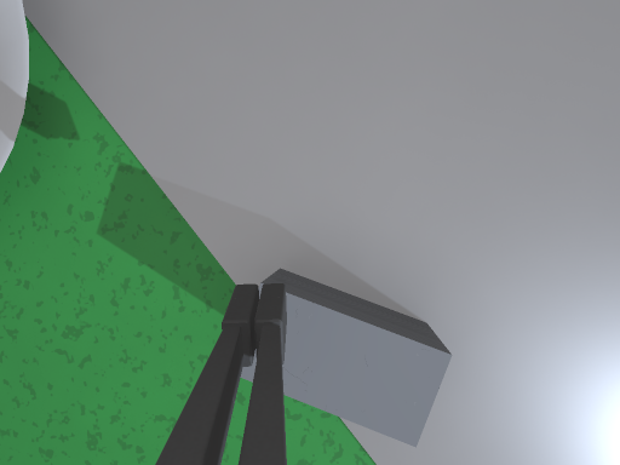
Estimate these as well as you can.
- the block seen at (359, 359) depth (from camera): 13.4 cm
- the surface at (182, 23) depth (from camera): 17.8 cm
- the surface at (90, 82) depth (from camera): 18.3 cm
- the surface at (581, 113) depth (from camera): 16.3 cm
